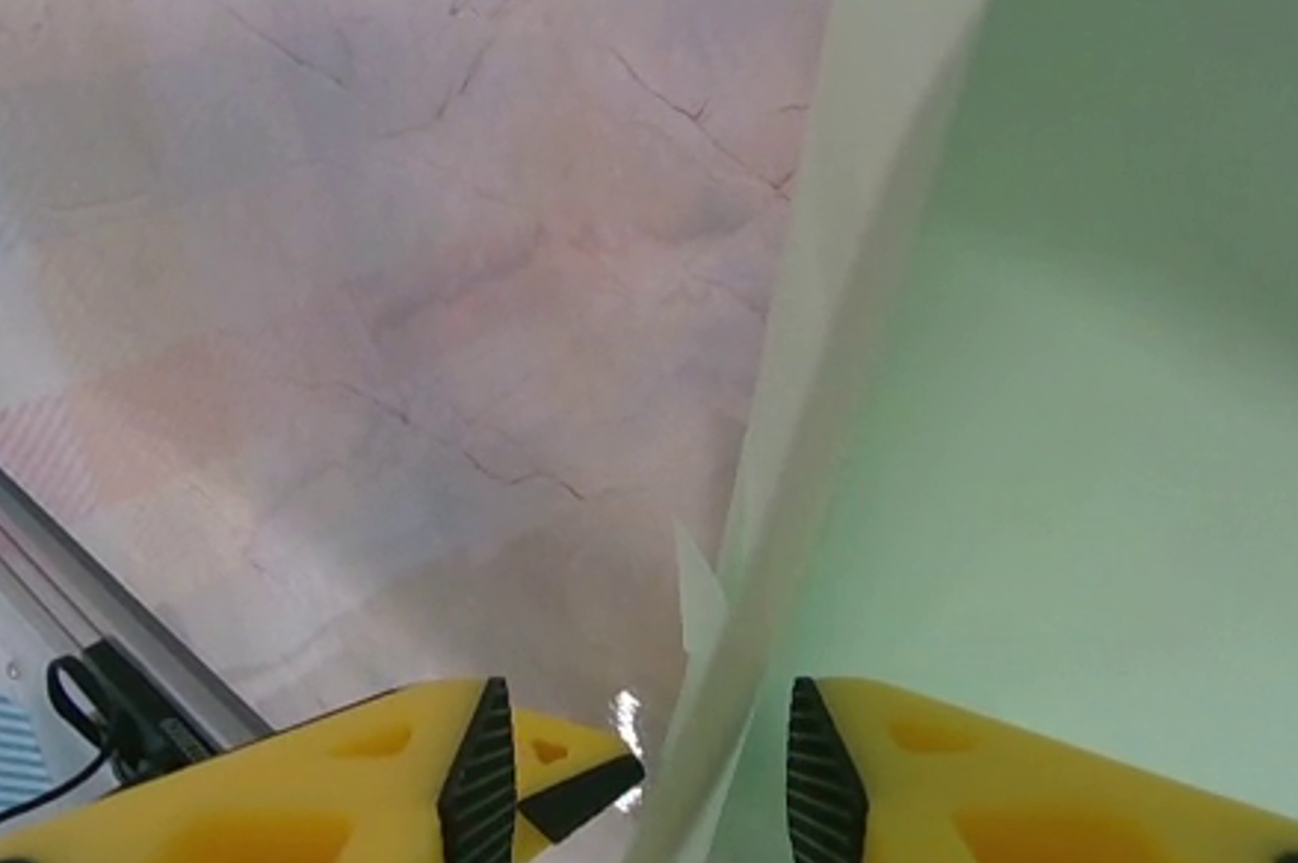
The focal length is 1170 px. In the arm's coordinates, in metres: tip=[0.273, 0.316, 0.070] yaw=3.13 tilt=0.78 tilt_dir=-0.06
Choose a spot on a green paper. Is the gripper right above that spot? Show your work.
Green paper: pixel (1213, 492)
Going straight down, the gripper lands at: (995, 464)
Gap right in the image ≈ 0.022 m
Gap up in the image ≈ 0.005 m (measured in the arm's xy plane; from this camera angle, the point appears below the landing spot)
Image right, in the arm's axes = (cos(yaw), sin(yaw)) = (cos(3.13), sin(3.13)) = (-1.000, 0.012)
Image up, in the arm's axes = (-sin(yaw), cos(yaw)) = (-0.012, -1.000)
Move = gap right × image right + gap up × image up = 0.022 × (-1.000, 0.012) + 0.005 × (-0.012, -1.000) = (-0.022, -0.005) m
Goal = tip + move = (0.273, 0.316) + (-0.022, -0.005) = (0.251, 0.311) m
Distance to move = √((-0.022)² + (-0.005)²) = 0.023 m
Lined up (within 0.02 m)? 0.023 ≥ 0.02, so no
